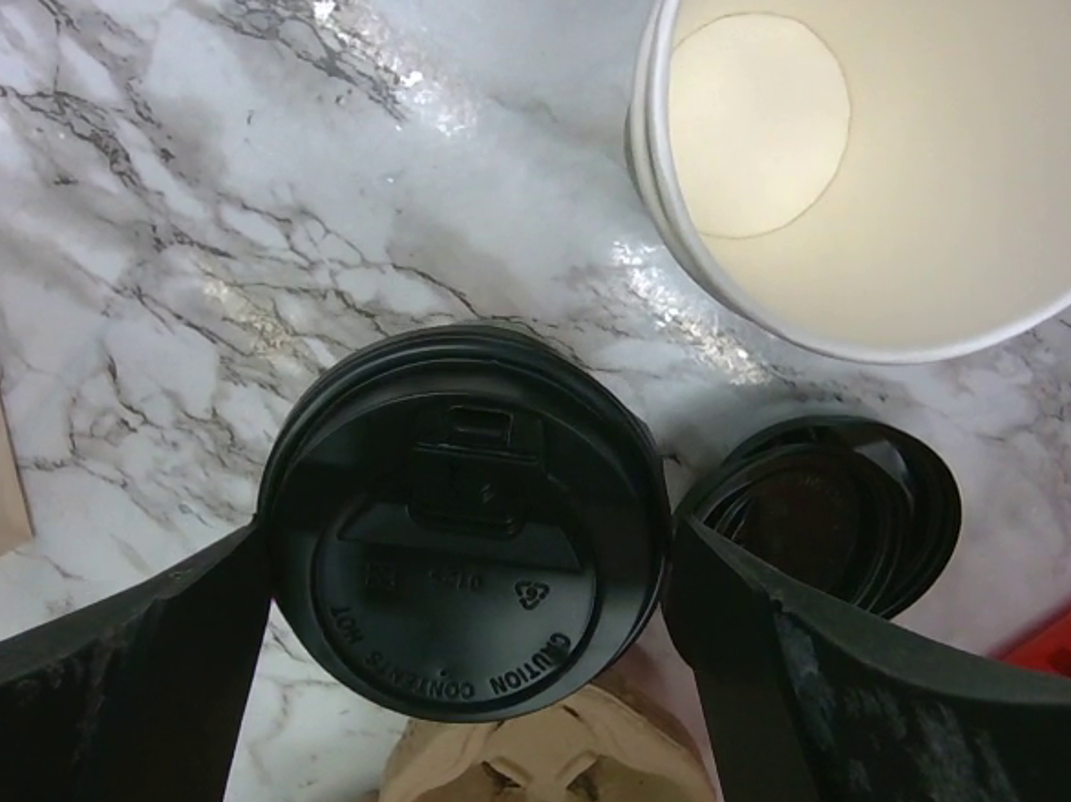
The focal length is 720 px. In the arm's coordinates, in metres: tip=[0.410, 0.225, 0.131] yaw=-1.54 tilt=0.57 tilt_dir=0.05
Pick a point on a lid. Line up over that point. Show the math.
Lid: pixel (466, 516)
Going straight down, the gripper lands at: (472, 536)
Offset right in the image: about 0.000 m
Offset up in the image: about 0.006 m
Image right, in the arm's axes = (cos(yaw), sin(yaw)) = (cos(-1.54), sin(-1.54)) = (0.031, -1.000)
Image up, in the arm's axes = (-sin(yaw), cos(yaw)) = (1.000, 0.031)
Move = offset right * image right + offset up * image up = 0.000 * (0.031, -1.000) + 0.006 * (1.000, 0.031) = (0.006, 0.000) m
Target = tip + move = (0.410, 0.225) + (0.006, 0.000) = (0.416, 0.225) m
Length of the move = sqrt(0.006^2 + 0.000^2) = 0.006 m
Lined up before the move (within 0.02 m)? 0.006 < 0.02, so yes
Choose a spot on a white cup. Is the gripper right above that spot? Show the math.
White cup: pixel (856, 168)
Going straight down, the gripper lands at: (472, 536)
Offset right in the image: about 0.105 m
Offset up in the image: about 0.075 m
Image right, in the arm's axes = (cos(yaw), sin(yaw)) = (cos(-1.54), sin(-1.54)) = (0.031, -1.000)
Image up, in the arm's axes = (-sin(yaw), cos(yaw)) = (1.000, 0.031)
Move = offset right * image right + offset up * image up = 0.105 * (0.031, -1.000) + 0.075 * (1.000, 0.031) = (0.078, -0.103) m
Target = tip + move = (0.410, 0.225) + (0.078, -0.103) = (0.488, 0.122) m
Length of the move = sqrt(0.078^2 + (-0.103)^2) = 0.129 m
Lined up (within 0.02 m)? 0.129 >= 0.02, so no
